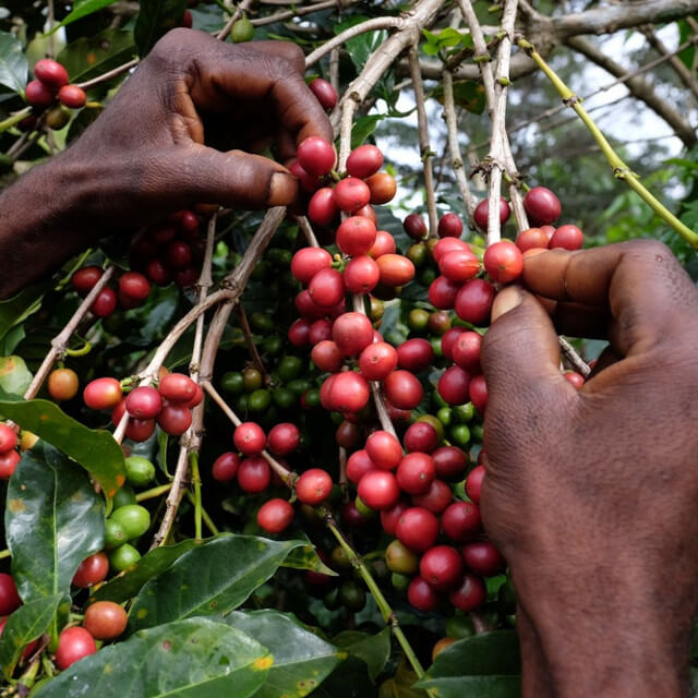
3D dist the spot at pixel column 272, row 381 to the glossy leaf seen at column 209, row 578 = 14.6 cm
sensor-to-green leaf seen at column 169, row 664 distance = 29.7 cm
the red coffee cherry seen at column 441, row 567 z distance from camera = 33.9 cm
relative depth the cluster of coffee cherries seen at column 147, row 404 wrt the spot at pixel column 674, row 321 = 6.3 cm
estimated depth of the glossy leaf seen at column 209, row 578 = 33.8 cm
